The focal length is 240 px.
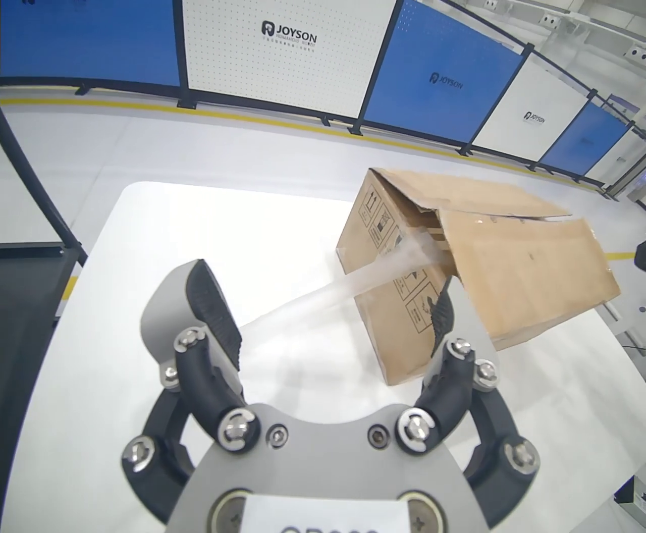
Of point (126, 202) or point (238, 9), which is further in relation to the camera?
point (238, 9)

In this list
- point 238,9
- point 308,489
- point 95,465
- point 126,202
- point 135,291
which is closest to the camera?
point 308,489

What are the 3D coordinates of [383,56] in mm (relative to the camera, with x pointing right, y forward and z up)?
(439, 1877, 1709)

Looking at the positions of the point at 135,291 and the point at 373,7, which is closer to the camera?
the point at 135,291

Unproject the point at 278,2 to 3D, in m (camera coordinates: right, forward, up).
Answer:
(-0.339, 1.487, 1.771)

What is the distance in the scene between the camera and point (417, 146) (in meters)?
2.525

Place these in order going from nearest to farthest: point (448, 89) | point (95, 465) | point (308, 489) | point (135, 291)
point (308, 489) < point (95, 465) < point (135, 291) < point (448, 89)

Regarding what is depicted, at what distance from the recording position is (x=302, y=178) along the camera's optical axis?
1.590m

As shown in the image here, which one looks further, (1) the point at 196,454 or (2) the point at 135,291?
(2) the point at 135,291

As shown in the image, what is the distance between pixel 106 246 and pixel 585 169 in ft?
18.093

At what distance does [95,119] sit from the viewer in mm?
1423

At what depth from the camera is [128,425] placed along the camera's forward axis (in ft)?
0.707

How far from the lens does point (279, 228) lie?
43.1 centimetres

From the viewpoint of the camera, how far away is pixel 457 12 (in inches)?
67.32

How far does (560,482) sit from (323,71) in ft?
8.130

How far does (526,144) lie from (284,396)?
3984 millimetres

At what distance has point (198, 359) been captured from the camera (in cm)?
7.3

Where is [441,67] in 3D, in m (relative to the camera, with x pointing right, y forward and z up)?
(0.987, 2.018, 1.759)

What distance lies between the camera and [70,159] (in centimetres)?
116.3

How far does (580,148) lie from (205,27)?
4626 millimetres

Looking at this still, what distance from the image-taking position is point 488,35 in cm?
187.1

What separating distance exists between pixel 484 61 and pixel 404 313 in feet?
9.600

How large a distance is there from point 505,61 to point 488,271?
3048 mm
